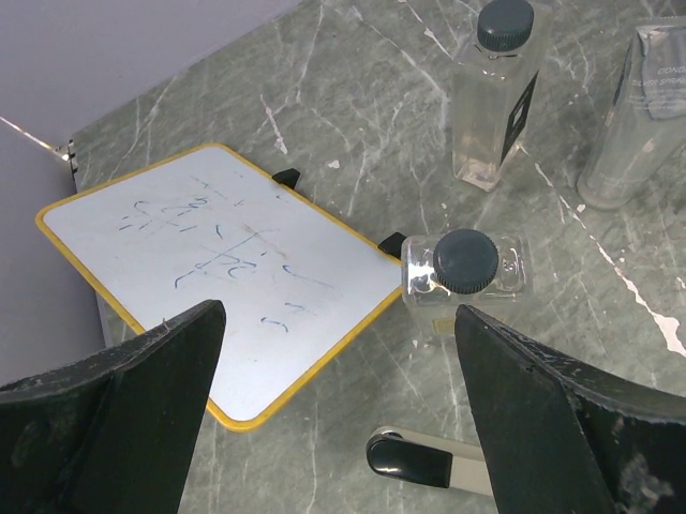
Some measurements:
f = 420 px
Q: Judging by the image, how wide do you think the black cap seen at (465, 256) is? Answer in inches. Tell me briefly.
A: Roughly 1.4 inches.
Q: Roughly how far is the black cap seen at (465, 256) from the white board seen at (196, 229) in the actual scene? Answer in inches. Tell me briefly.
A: Somewhere around 10.4 inches.
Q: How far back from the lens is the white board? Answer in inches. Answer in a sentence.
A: It's roughly 15.6 inches from the lens.
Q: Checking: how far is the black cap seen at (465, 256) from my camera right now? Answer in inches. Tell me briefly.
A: Somewhere near 9.1 inches.
